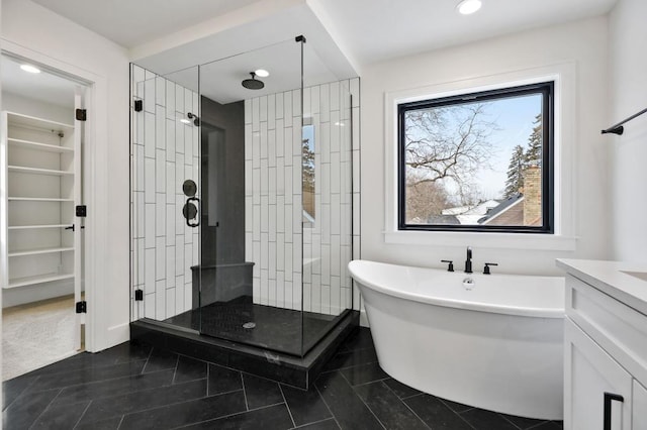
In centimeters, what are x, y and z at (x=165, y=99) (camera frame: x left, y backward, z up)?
(148, -277, 109)

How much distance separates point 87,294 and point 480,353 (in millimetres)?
2835

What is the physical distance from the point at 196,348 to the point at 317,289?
1.02m

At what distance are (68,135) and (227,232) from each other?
3.10 metres

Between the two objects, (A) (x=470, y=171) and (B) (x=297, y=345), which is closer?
(B) (x=297, y=345)

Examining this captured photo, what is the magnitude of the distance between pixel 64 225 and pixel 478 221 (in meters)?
4.71

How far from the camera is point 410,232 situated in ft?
8.68

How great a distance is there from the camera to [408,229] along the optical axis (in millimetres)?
2770

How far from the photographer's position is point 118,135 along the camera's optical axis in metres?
2.52

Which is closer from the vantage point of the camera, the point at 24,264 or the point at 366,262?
the point at 366,262

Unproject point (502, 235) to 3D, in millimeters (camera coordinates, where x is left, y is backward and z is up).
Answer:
(-1437, -2365, -166)

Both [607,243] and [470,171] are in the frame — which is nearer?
[607,243]

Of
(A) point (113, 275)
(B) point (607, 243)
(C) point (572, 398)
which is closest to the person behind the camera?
(C) point (572, 398)

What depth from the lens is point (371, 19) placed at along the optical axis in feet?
7.07

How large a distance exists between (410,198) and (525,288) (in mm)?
1145

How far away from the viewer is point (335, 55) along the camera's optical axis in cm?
245

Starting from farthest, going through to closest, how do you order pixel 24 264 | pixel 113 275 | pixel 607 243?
pixel 24 264 > pixel 113 275 > pixel 607 243

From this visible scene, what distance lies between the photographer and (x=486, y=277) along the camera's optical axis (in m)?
2.28

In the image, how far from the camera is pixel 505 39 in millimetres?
2324

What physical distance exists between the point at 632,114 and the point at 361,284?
6.55 feet

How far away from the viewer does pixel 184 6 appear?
203cm

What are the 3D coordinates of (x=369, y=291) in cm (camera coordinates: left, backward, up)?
(-31, -197, -51)

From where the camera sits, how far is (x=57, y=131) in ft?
12.7
